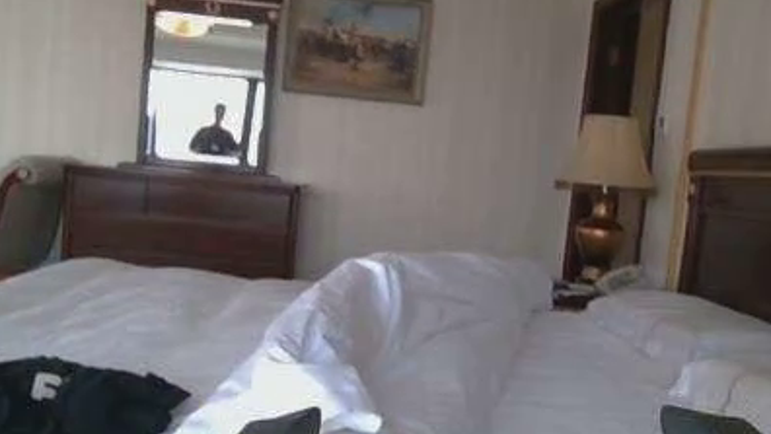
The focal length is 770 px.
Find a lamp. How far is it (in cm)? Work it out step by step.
Position in the image: (610, 160)
Edges: (596, 115), (620, 245)
Apparent span = √((620 − 596)² + (245 − 115)²) = 132 px
Real span ≈ 55.8 cm
Depth = focal length × real span ÷ apparent span = 770 × 55.8 ÷ 132 = 325.5 cm
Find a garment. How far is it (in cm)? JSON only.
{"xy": [12, 417], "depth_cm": 102.1}
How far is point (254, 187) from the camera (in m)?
3.901
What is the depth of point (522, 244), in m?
4.576
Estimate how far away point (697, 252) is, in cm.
277.1
